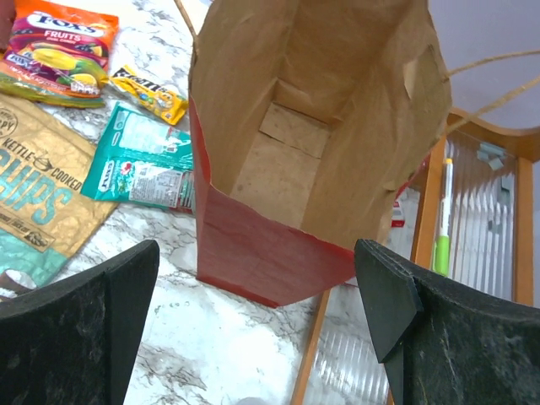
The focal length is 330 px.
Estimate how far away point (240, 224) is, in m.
0.22
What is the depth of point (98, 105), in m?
0.47
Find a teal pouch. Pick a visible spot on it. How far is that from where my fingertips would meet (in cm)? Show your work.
Where the fingertips would meet: pixel (256, 244), depth ≈ 14.9 cm
Teal pouch: pixel (143, 159), depth ≈ 43.3 cm
Forward = object depth − fingertip depth = 43.3 − 14.9 = 28.4 cm
Right of the fingertips ≈ -16.0 cm
Down from the fingertips ≈ -7.6 cm
Total distance = √(forward² + right² + down²) = √(28.4² + (-16.0)² + (-7.6)²) = 33.5 cm
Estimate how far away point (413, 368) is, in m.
0.09
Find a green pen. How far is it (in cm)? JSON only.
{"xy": [441, 249], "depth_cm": 34.3}
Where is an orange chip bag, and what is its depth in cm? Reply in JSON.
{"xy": [55, 61], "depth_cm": 44.6}
